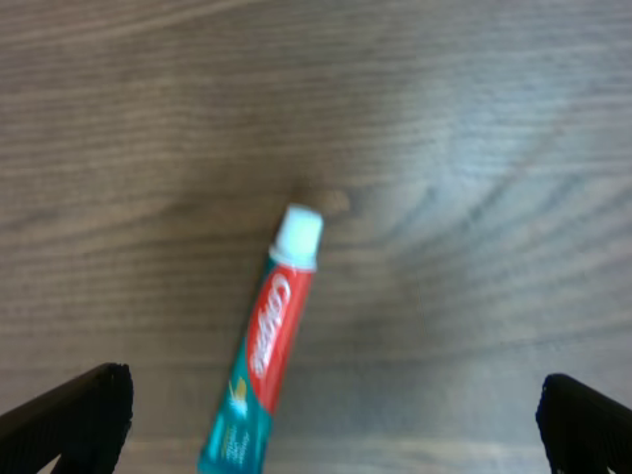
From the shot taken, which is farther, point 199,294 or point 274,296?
point 199,294

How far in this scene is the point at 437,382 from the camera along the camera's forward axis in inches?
8.03

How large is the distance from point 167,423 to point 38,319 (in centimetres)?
8.9

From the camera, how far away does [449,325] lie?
7.87 inches

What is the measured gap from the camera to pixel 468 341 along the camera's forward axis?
0.20m

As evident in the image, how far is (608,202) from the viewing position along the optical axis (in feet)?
0.60

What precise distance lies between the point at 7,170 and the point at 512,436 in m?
0.29

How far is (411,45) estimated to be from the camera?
0.19 meters

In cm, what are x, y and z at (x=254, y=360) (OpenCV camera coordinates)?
(-2.8, 5.6, 19.7)

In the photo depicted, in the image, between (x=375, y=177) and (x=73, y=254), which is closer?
(x=375, y=177)

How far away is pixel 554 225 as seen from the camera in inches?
7.38

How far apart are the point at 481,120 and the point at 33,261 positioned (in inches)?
9.27

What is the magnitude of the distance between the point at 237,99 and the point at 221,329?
0.371 feet

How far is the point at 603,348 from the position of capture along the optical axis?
0.19m

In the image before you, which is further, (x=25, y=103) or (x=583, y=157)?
(x=25, y=103)

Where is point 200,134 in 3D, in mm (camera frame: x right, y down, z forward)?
(-55, -49, 208)

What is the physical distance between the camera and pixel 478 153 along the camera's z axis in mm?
189

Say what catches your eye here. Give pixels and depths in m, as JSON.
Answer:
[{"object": "tube", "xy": [262, 345], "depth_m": 0.195}]
